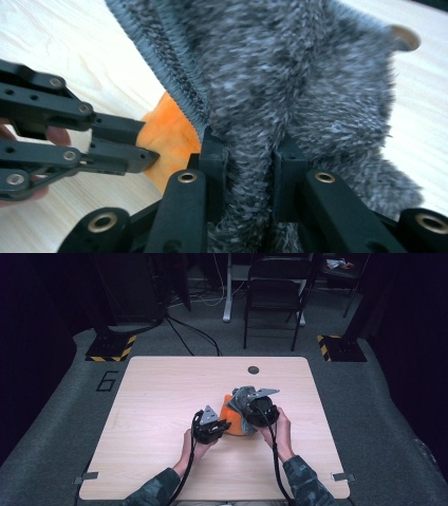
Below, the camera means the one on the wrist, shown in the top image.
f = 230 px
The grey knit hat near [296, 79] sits 8.0 centimeters from the camera.
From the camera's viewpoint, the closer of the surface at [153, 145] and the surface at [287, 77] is the surface at [287, 77].
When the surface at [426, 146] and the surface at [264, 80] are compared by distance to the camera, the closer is the surface at [264, 80].
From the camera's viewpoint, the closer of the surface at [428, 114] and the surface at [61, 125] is the surface at [61, 125].
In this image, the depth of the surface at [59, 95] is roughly 13.8 centimeters.
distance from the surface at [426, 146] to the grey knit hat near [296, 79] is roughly 22.9 centimeters
